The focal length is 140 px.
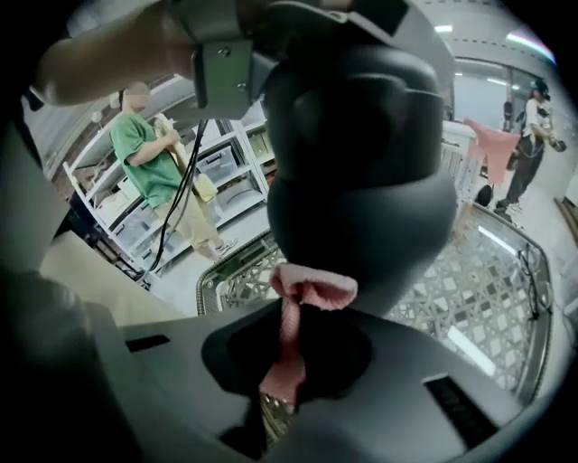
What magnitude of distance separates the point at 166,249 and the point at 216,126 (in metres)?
1.572

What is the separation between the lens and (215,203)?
1.511 metres

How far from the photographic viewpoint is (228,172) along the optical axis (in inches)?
55.70

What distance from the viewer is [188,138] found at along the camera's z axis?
1.061 meters

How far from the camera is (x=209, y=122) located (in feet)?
3.443

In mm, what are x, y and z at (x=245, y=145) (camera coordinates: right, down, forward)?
(-537, -992, 1354)

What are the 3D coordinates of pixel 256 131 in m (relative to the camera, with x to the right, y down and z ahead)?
(-0.476, -1.353, 1.560)

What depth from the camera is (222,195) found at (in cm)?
202.5

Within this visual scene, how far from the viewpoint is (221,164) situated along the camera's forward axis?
1.312 m

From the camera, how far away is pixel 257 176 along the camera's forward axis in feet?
5.304

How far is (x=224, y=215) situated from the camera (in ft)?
5.677

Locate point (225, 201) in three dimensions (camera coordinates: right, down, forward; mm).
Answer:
(-1102, -511, 2083)

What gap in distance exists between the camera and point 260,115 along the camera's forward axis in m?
1.283
